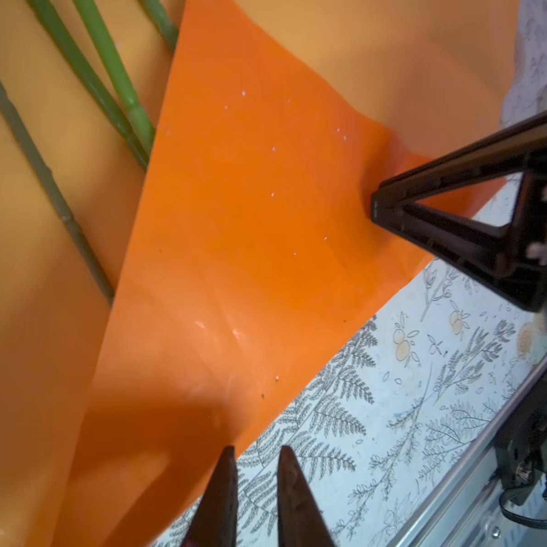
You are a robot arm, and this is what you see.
State the gripper-frame displacement from the fingertips to the green stems at (127, 92).
4.1 cm to the left, 9.6 cm up, 5.2 cm forward

